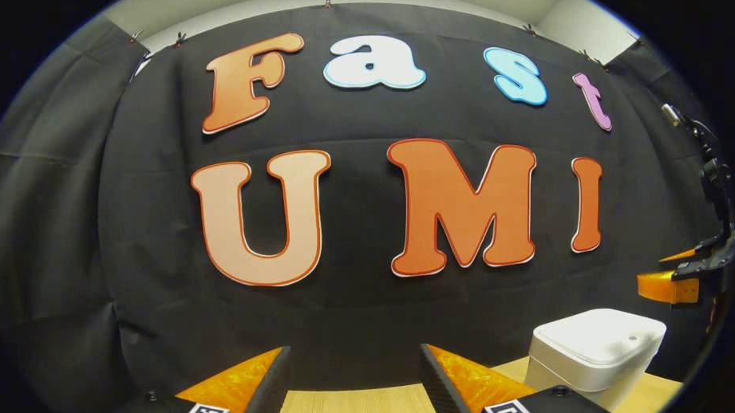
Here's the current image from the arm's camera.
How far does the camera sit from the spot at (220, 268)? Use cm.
I'd estimate 54.4 cm.
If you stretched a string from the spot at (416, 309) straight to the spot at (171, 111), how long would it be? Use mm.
Straight line: 961 mm.
